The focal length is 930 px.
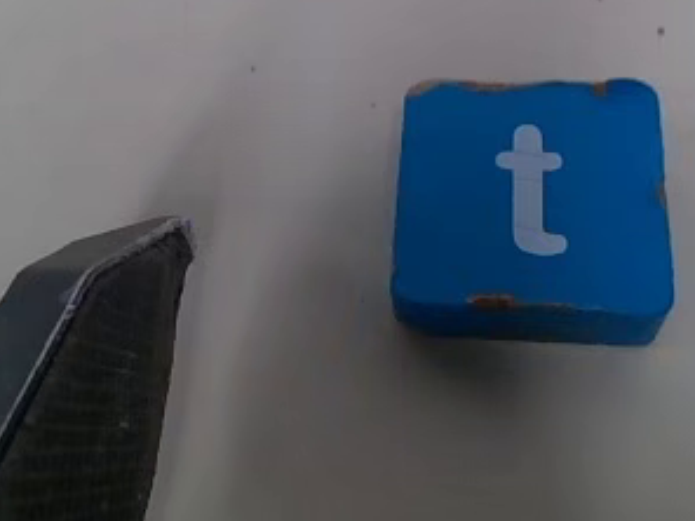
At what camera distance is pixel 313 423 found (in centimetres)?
10.5

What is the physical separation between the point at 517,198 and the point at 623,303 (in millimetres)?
16

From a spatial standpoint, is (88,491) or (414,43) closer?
(88,491)

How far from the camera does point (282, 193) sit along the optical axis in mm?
119

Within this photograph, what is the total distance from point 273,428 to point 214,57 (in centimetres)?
5.4

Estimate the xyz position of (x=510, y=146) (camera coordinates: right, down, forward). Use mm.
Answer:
(19, -13, 105)

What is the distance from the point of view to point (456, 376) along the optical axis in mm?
108

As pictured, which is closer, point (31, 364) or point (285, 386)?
point (31, 364)

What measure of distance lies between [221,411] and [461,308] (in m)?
0.03

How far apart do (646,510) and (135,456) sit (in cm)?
5.4

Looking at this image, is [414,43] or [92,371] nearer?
[92,371]

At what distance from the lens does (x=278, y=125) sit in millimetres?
124

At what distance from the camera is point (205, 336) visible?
11.0 centimetres

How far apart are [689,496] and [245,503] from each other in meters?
0.05

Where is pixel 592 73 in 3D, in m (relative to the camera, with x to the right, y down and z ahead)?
(0.034, -0.026, 0.126)

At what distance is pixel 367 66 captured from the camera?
0.419ft

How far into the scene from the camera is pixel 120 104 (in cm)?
12.6

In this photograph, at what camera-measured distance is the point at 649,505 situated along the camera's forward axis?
0.329 ft

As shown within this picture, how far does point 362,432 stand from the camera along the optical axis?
0.344ft

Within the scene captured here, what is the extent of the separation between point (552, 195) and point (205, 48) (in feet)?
0.18

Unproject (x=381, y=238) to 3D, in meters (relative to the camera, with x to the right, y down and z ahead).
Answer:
(0.004, -0.003, 0.116)
